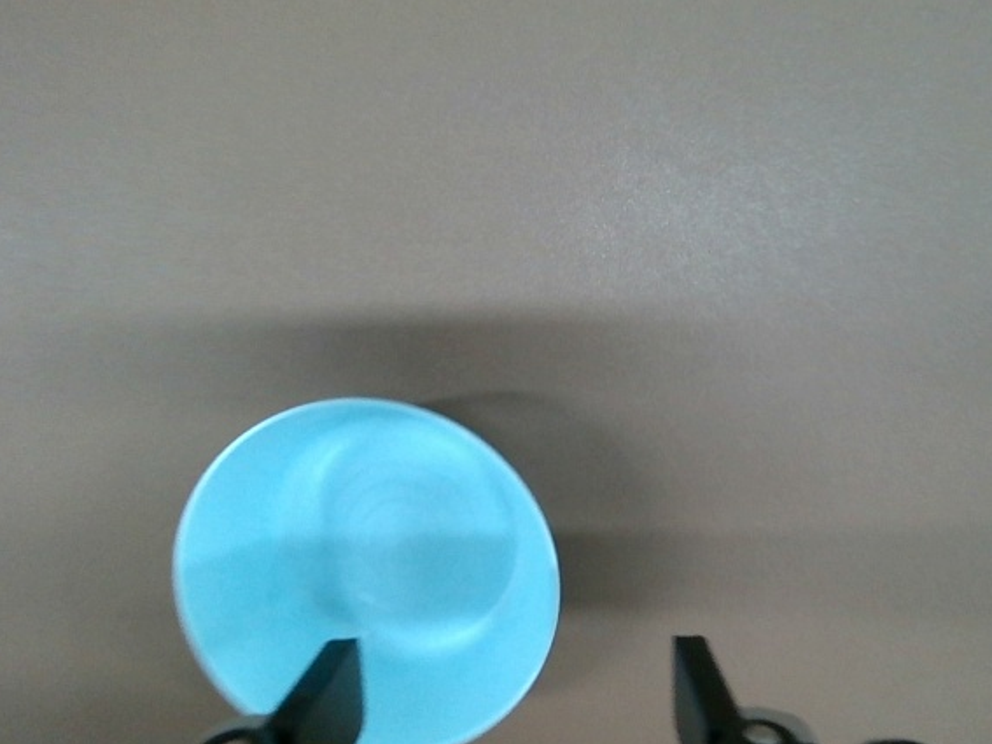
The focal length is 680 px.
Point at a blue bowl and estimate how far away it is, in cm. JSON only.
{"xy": [361, 519], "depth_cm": 25.3}
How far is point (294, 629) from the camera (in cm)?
24.8
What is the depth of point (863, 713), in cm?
26.2
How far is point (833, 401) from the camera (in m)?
0.240
